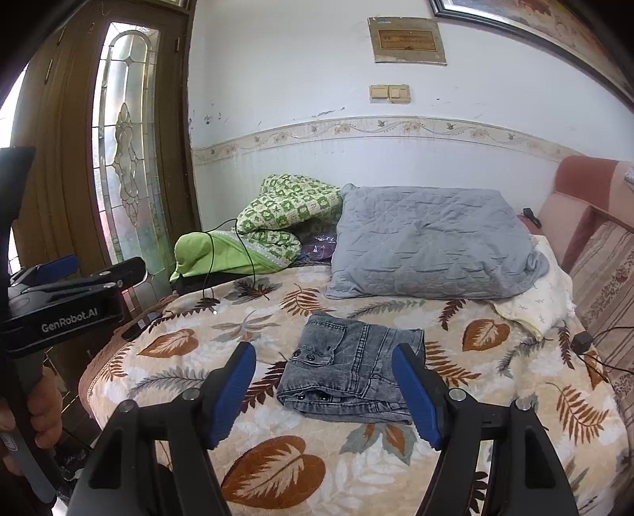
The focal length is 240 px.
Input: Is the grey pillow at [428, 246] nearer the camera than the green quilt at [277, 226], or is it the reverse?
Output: The grey pillow.
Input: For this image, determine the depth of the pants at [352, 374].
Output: 13.5 inches.
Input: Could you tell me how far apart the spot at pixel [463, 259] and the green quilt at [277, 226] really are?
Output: 23.0 inches.
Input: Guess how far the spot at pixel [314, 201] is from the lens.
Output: 31.3 inches.
